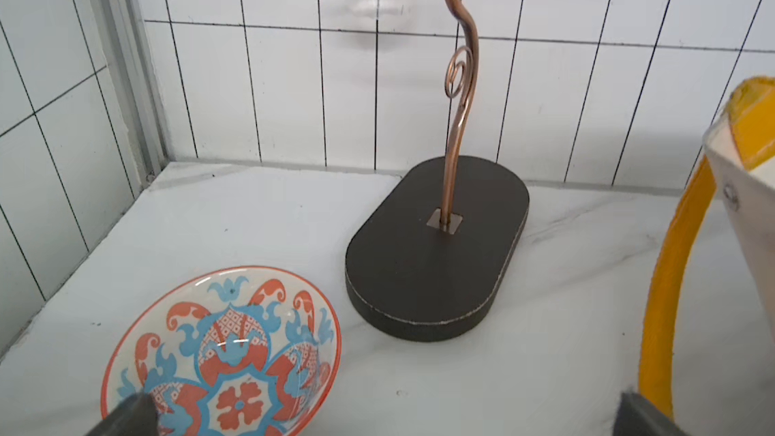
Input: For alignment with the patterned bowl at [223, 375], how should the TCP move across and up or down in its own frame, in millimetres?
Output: Left 90 millimetres, down 147 millimetres
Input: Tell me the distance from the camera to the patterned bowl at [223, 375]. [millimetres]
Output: Roughly 275 millimetres
